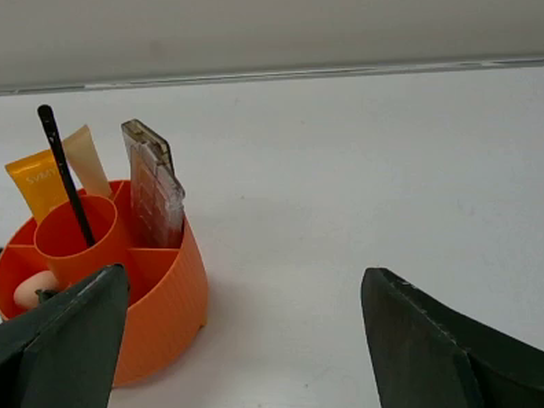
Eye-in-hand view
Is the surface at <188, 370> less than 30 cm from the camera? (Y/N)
N
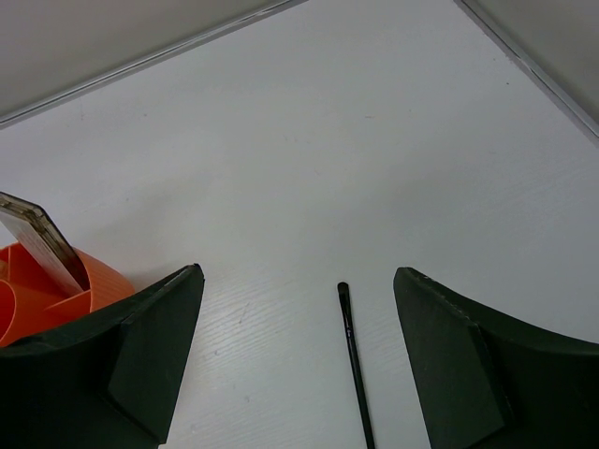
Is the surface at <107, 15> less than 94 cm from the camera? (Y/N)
Y
